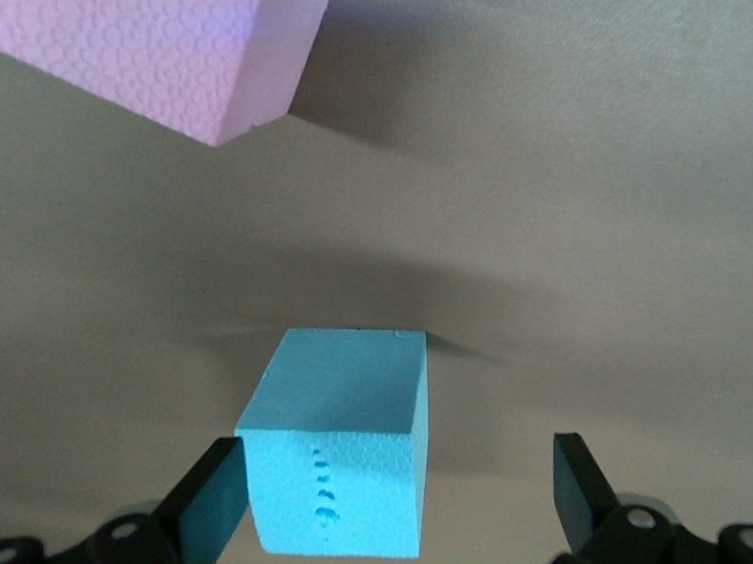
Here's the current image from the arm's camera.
Which direction, as seen by the camera, would carry the light blue block at (333, 423) toward the pink block at (184, 24) rather than away from it: left or right?
left
Would pulling the pink block at (184, 24) to the right bring it closer to the centre of the photo?
yes
If the photo were rotated 90 degrees clockwise, which would be further right: the light blue block at (333, 423) or the pink block at (184, 24)?
the pink block
